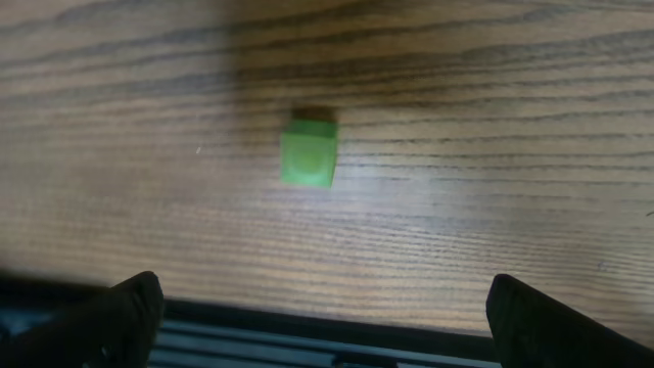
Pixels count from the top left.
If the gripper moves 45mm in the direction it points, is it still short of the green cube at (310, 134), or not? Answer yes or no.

yes

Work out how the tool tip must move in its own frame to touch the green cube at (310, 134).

left by 9mm / up by 21mm / forward by 77mm

